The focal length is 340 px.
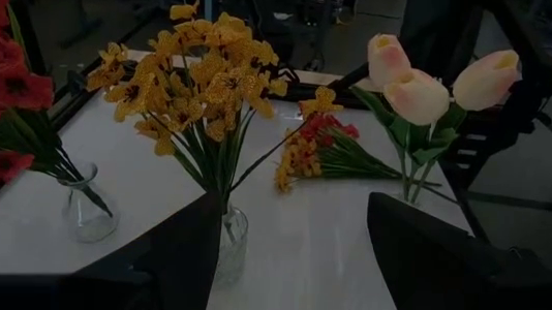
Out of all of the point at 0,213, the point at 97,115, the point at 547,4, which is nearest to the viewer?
the point at 0,213

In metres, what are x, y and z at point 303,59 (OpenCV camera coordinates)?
(0.247, -0.870, 3.038)

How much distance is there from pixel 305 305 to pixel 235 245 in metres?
0.12

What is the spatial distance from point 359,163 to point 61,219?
1.562ft

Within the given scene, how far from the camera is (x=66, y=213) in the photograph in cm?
40.8

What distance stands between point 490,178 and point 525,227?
1.265 feet

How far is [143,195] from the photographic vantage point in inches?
20.09

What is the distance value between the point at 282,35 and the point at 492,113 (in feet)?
1.76

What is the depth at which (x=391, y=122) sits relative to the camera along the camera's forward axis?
1.085 ft

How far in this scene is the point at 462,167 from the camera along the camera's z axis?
855mm

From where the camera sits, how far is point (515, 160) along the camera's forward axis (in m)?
2.25

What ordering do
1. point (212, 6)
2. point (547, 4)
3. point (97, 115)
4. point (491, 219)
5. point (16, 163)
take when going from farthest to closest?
point (547, 4) > point (212, 6) > point (491, 219) > point (97, 115) > point (16, 163)

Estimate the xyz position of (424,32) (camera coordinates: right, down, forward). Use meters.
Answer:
(0.308, -0.254, 0.695)

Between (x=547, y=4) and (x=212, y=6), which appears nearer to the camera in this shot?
(x=212, y=6)

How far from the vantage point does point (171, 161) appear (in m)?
0.58

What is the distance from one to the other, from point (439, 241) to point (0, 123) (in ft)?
0.97

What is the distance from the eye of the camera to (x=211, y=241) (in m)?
0.09

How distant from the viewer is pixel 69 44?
282.7cm

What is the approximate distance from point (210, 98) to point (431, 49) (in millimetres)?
641

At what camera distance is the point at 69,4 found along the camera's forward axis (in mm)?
3584

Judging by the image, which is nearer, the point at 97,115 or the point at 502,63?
the point at 502,63

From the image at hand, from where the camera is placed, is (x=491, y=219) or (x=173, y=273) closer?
(x=173, y=273)

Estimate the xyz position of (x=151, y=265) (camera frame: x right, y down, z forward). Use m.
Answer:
(-0.023, 0.020, 0.061)
